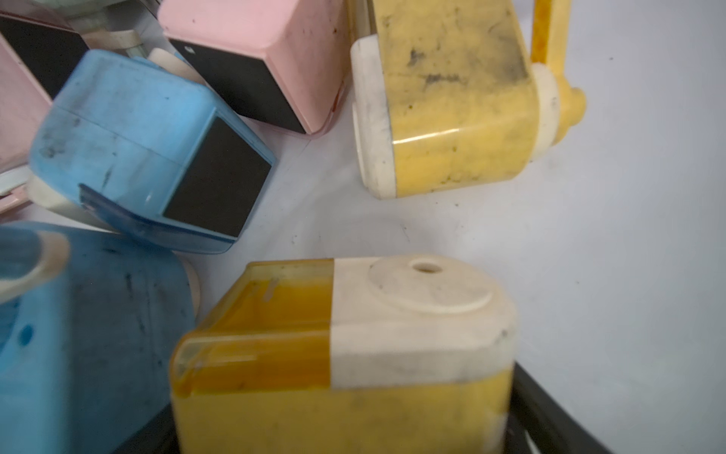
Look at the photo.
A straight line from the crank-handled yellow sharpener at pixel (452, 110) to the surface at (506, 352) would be 7 cm long.
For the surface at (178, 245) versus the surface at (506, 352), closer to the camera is the surface at (506, 352).
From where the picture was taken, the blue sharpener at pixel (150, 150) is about 8 cm away.
